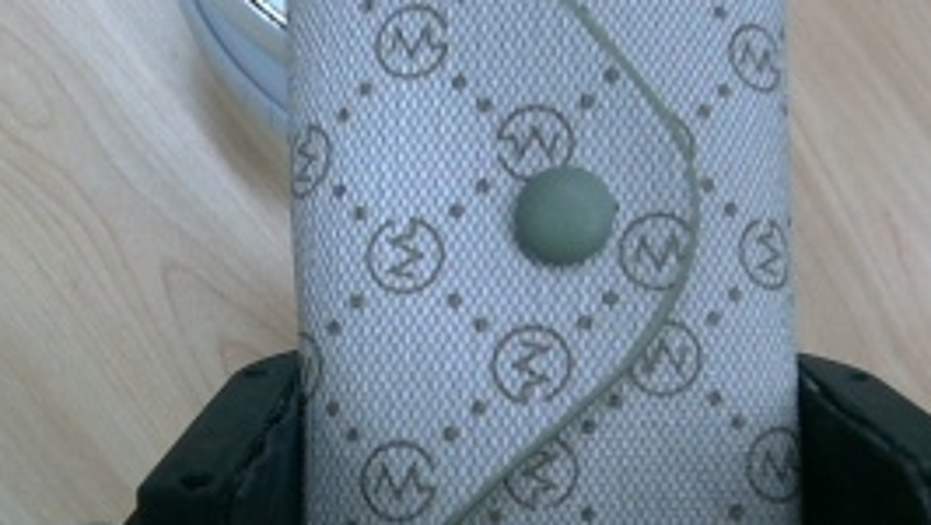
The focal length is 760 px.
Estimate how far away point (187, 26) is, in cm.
23.4
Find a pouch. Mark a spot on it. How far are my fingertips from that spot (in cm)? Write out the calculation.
Where the fingertips would meet: pixel (538, 397), depth ≈ 11.2 cm
Pouch: pixel (544, 250), depth ≈ 8.0 cm
Forward = object depth - fingertip depth = 8.0 - 11.2 = -3.2 cm
Right of the fingertips ≈ -0.2 cm
Down from the fingertips ≈ -1.7 cm
Straight-line distance = √(forward² + right² + down²) = √((-3.2)² + (-0.2)² + (-1.7)²) = 3.6 cm
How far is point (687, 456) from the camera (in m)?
0.082
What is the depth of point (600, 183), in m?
0.080
